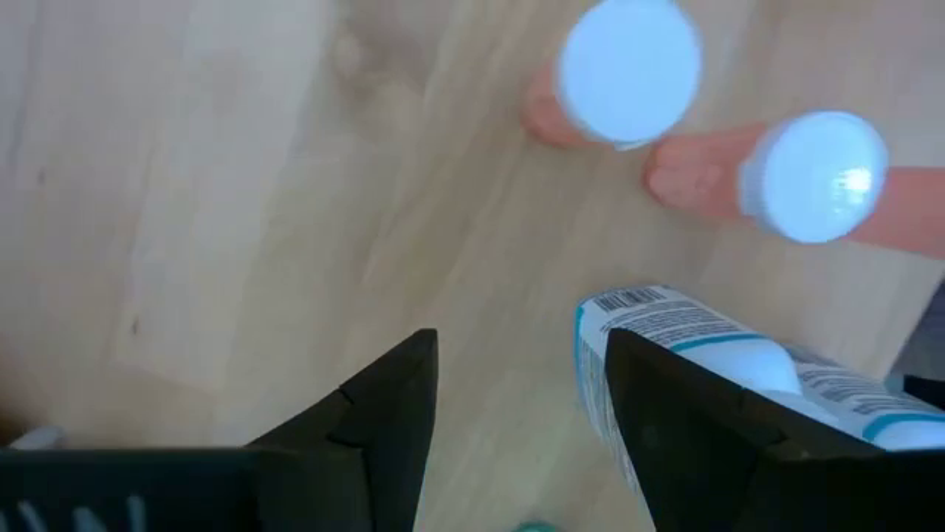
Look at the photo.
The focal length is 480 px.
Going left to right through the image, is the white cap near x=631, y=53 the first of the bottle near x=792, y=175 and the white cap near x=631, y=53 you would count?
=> Yes.
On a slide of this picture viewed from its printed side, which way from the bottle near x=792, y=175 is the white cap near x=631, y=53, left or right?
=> Left.
